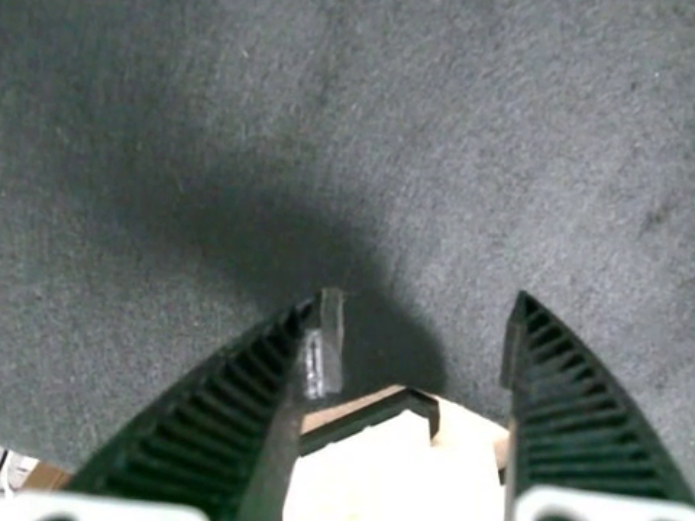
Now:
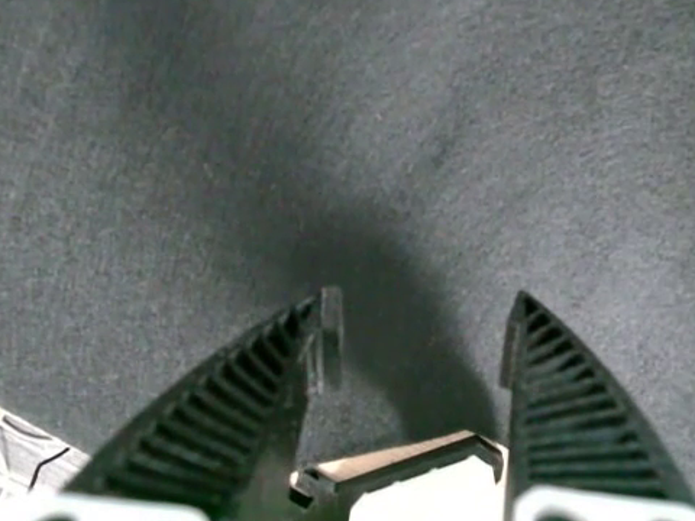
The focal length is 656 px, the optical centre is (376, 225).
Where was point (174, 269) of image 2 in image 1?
[49, 248]
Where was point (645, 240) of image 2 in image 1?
[566, 166]
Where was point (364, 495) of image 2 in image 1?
[296, 459]
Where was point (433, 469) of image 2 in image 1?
[366, 428]
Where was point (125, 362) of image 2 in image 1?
[19, 350]
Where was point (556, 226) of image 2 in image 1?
[466, 159]
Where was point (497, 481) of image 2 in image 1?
[432, 436]
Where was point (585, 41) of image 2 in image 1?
out of view
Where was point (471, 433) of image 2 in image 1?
[402, 386]
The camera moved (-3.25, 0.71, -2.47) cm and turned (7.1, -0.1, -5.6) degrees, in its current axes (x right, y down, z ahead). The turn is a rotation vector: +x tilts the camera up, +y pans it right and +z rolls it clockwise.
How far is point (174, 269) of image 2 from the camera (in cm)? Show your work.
Same point in image 1: (49, 248)
Lens distortion: small
Without the rotation = (49, 248) rotated by (-7.1, 0.1, 5.6) degrees = (43, 298)
Parallax in x = 43 − 174 = -131 px
Pixels from centre = 43 − 376 = -333 px
Depth = (focal length × move right − pixels from centre × move ahead) ÷ parallax = (656 × (-3.25) − (-333) × (-2.47)) ÷ (-131) = (-2132 − 822.51) ÷ (-131) = -2954.51 ÷ (-131) = 22.6 cm
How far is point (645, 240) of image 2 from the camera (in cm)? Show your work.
Same point in image 1: (566, 166)
Lens distortion: small
Without the rotation = (566, 166) rotated by (-7.1, 0.1, 5.6) degrees = (568, 266)
Parallax in x = 568 − 645 = -77 px
Pixels from centre = 568 − 376 = 192 px
Depth = (focal length × move right − pixels from centre × move ahead) ÷ parallax = (656 × (-3.25) − 192 × (-2.47)) ÷ (-77) = (-2132 − (-474.24)) ÷ (-77) = -1657.76 ÷ (-77) = 21.5 cm
